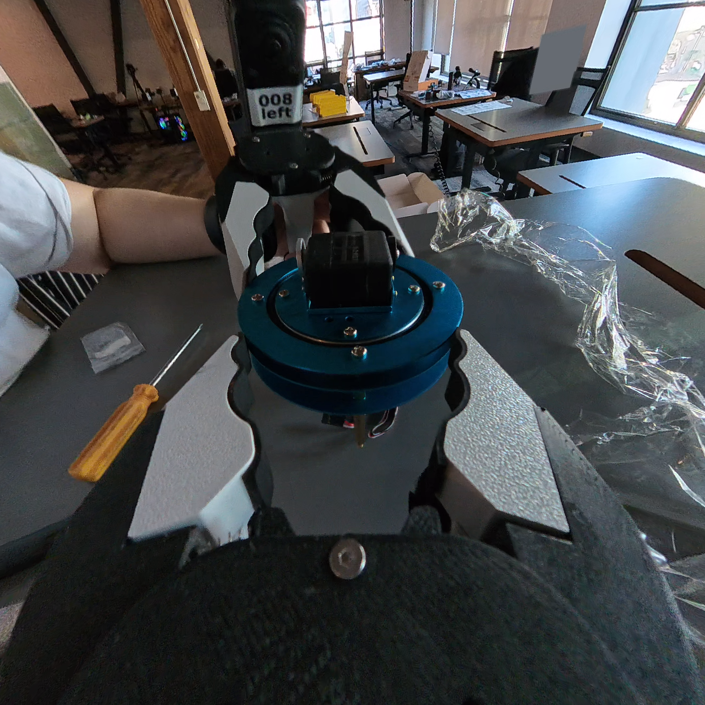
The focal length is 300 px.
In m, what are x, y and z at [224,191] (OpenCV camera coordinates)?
(-0.088, -0.111, 0.203)

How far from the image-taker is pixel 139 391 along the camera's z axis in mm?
218

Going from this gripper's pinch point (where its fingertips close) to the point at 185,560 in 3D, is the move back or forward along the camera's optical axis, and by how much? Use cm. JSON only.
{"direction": "back", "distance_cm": 9.9}

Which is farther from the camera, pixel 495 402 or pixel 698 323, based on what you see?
pixel 698 323

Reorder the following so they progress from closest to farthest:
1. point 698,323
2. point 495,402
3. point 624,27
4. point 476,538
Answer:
point 476,538 < point 495,402 < point 698,323 < point 624,27

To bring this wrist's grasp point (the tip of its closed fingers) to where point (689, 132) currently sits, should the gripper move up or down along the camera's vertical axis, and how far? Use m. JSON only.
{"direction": "up", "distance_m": 2.018}

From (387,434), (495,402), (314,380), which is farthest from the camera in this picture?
(387,434)

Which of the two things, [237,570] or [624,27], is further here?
[624,27]

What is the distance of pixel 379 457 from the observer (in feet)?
0.59

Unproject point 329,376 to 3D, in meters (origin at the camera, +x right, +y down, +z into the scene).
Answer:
(-0.010, 0.010, 0.121)

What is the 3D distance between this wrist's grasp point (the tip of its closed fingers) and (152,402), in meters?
0.17

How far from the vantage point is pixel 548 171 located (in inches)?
67.81

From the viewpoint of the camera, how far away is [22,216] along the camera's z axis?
285 millimetres

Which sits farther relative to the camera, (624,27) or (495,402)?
(624,27)

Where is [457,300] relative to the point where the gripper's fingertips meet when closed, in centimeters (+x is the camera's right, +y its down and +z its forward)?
(5.5, -1.3, -0.3)

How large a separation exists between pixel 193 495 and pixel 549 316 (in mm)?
274

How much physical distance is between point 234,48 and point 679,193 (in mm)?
503

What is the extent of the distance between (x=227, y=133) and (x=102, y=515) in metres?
3.57

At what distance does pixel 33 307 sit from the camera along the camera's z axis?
20.83 inches

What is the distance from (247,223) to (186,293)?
18.2 cm

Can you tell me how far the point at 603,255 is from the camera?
25.6 cm

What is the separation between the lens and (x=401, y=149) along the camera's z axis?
4.60m

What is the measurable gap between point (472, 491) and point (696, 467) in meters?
0.17

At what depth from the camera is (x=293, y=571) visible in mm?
49

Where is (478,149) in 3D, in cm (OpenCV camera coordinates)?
(94.3, -151.7, 221.2)

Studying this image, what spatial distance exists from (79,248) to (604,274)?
0.53 m

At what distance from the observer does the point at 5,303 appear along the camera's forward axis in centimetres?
26.8
